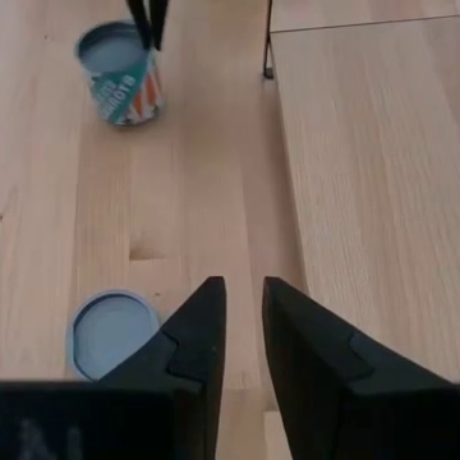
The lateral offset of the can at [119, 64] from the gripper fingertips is 3.1 in to the left.
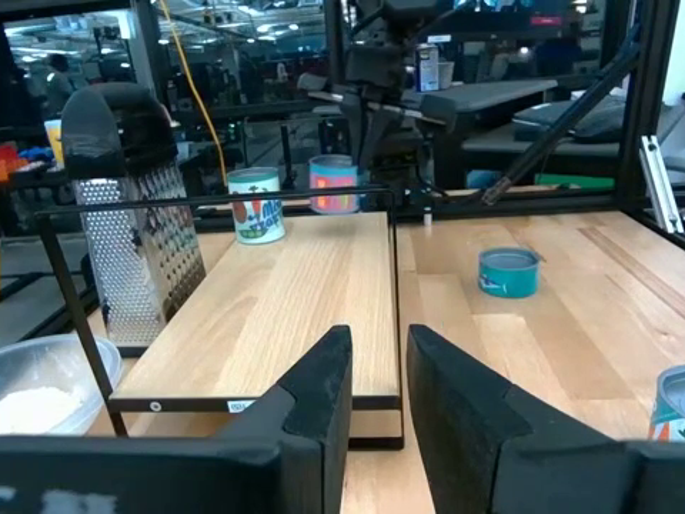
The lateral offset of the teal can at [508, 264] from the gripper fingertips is 7.2 in to the right.
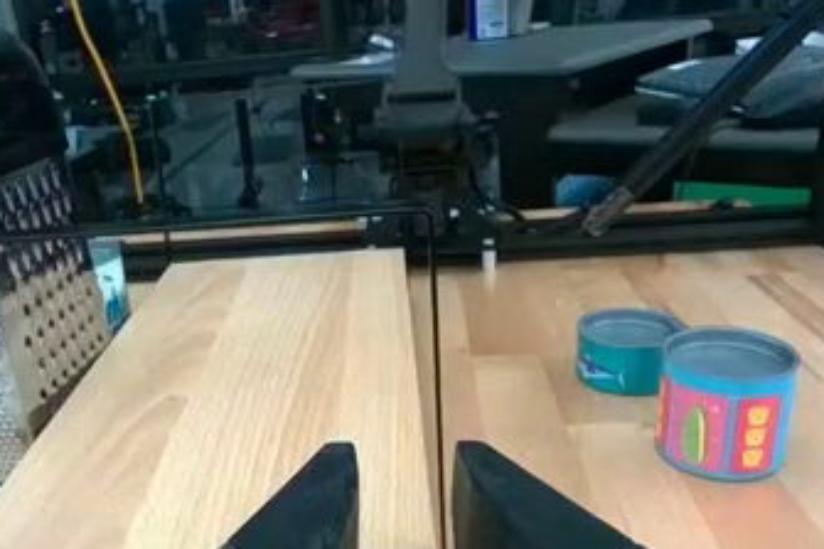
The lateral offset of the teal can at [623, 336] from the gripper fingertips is 6.9 in to the right.
